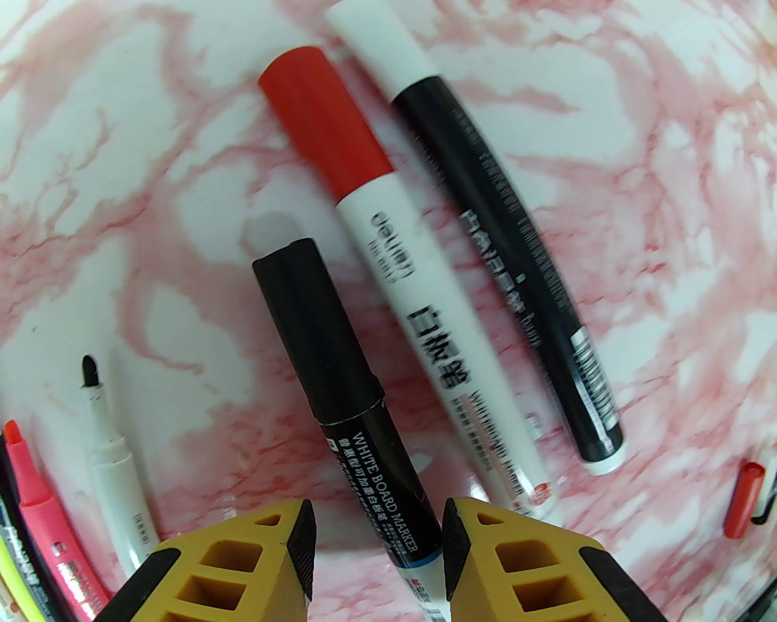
(1) If the image is read out row by row starting from the top, is the white cap at [382, 42] reached before the black pen cap at [315, 339]?
Solution: yes
(2) If a horizontal line sweeps up the photo from its bottom edge, which would it touch first, the black pen cap at [315, 339] or the white cap at [382, 42]?
Solution: the black pen cap
